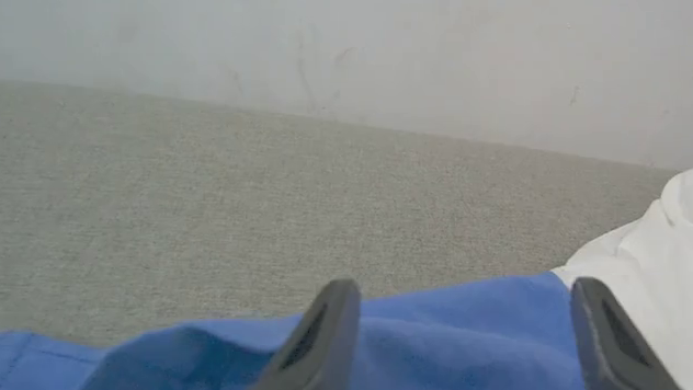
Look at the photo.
(1) How far from the camera would you say the surface at column 429, row 147 is? Give it in centimetres. Leave out the unit.
Solution: 37.4
(2) At what distance from the camera does the surface at column 172, row 87 appear? Give it in centimetres. Leave out the unit.
Solution: 55.2
(3) What's the distance to the surface at column 617, row 327 from the camera position? Give it in centimetres. Leave out the unit.
Solution: 8.3
(4) What's the depth of the surface at column 59, row 279 in this frame? Give it in centimetres. Leave out the unit.
Solution: 24.4
